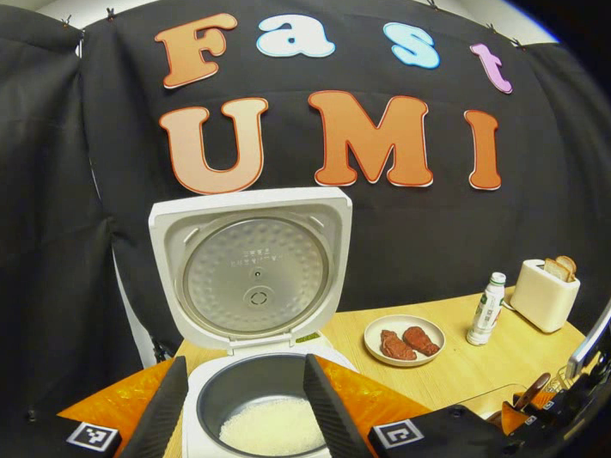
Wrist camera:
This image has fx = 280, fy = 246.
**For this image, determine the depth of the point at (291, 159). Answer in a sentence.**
Looking through the camera, the point at (291, 159) is about 76.7 centimetres away.

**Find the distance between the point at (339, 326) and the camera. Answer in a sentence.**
In this image, the depth of the point at (339, 326) is roughly 71.8 centimetres.

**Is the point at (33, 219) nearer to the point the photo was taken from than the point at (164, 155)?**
yes

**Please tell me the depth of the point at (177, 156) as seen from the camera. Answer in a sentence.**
In this image, the depth of the point at (177, 156) is roughly 77.5 centimetres.

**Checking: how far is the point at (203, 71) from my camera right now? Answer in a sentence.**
The estimated depth of the point at (203, 71) from the camera is 69.6 centimetres.

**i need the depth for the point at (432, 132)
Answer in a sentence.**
The point at (432, 132) has a depth from the camera of 73.0 centimetres.

